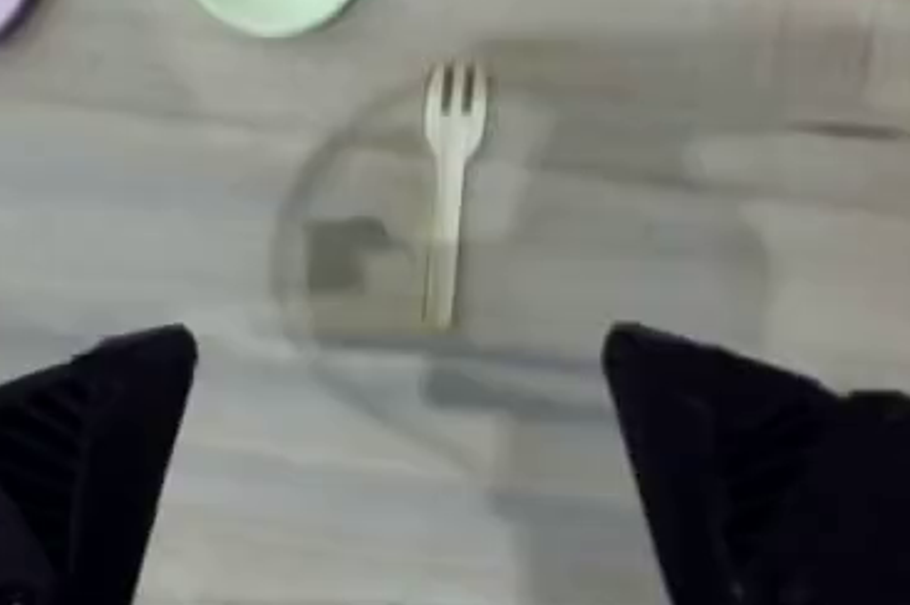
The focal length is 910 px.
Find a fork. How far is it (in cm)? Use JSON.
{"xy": [462, 85], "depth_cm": 37.6}
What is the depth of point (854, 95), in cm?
37.5
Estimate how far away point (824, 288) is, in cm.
39.1
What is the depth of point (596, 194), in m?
0.386
